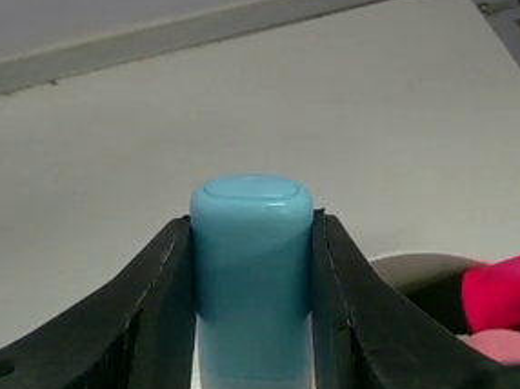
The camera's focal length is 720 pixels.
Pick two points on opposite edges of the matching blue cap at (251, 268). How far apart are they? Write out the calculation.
Physical span ≈ 4.1 cm
Endpoints: (251, 177), (251, 379)
Span in the image = 379 - 177 = 202 px
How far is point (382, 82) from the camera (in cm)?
46.5
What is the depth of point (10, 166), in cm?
40.4
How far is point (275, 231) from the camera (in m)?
0.13
